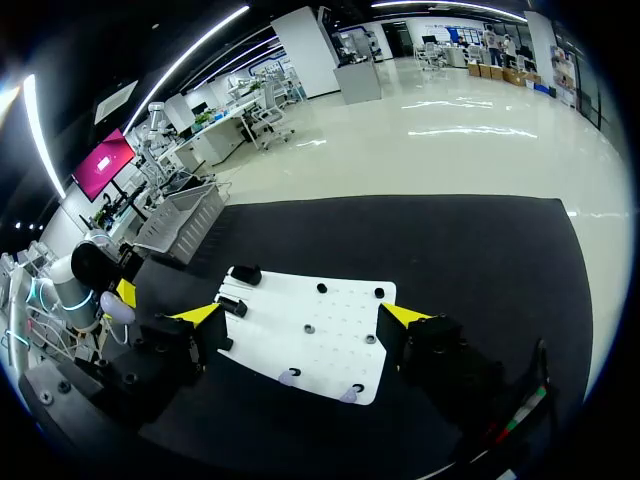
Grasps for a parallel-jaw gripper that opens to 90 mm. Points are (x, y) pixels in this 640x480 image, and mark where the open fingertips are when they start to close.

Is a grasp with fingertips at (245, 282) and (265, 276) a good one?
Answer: No

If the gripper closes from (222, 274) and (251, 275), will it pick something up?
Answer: No

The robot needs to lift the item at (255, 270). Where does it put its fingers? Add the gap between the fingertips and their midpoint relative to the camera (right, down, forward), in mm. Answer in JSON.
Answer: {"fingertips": [[234, 279], [267, 281]], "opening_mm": 75, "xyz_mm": [-99, 81, 346]}

